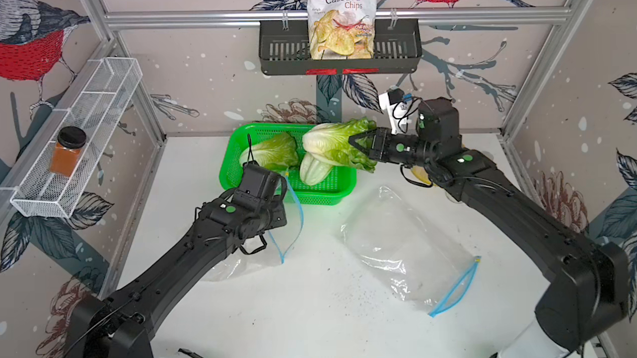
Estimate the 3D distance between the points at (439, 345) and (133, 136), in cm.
102.9
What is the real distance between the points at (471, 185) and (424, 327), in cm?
42.6
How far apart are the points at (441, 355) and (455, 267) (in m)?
0.207
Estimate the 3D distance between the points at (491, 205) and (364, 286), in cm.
44.7
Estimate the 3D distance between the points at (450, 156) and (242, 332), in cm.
60.2
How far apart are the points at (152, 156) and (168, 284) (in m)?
0.879
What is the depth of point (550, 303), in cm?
47.3
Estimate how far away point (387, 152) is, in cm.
71.0
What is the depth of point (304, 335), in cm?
83.5
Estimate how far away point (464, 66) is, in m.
1.121
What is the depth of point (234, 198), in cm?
64.5
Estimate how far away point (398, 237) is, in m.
0.939
